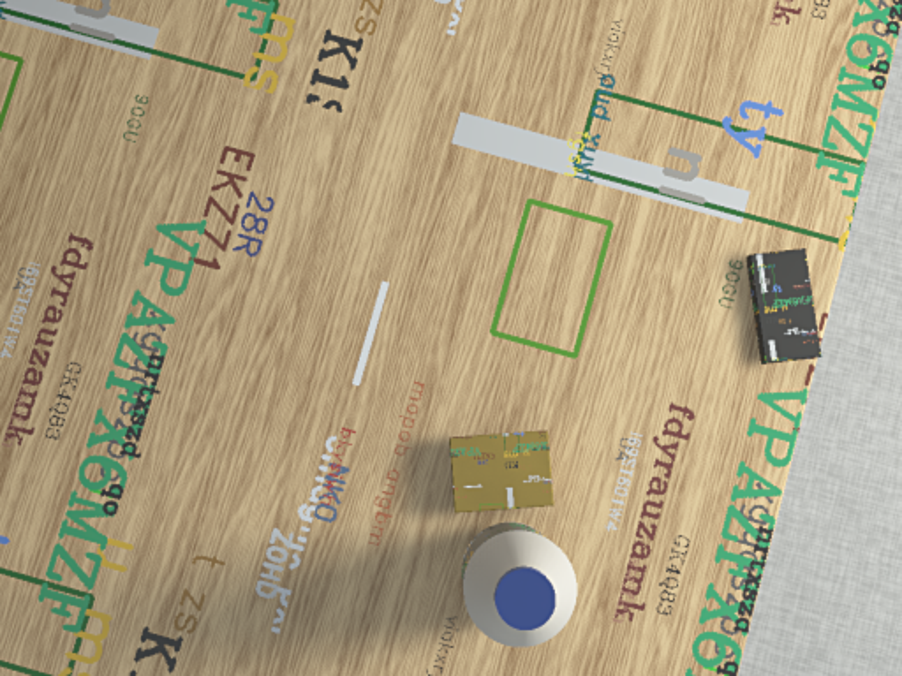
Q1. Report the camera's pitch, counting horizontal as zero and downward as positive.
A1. Approx. 84 degrees.

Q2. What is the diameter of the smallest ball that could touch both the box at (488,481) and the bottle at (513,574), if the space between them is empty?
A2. Approx. 0.9 cm.

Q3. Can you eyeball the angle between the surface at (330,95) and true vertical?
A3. Approx. 90 degrees.

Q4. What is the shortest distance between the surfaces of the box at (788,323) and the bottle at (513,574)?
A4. Approx. 17.4 cm.

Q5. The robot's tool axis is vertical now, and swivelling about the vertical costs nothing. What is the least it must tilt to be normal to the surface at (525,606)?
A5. Approx. 0 degrees.

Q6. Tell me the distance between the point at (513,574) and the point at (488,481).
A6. Approx. 13.8 cm.

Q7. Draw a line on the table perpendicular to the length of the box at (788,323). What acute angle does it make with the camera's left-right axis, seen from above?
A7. Approx. 6 degrees.

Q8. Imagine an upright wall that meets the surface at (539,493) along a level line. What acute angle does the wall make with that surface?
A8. Approx. 90 degrees.

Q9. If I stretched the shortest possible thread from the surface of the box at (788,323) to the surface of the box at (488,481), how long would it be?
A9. Approx. 14.3 cm.

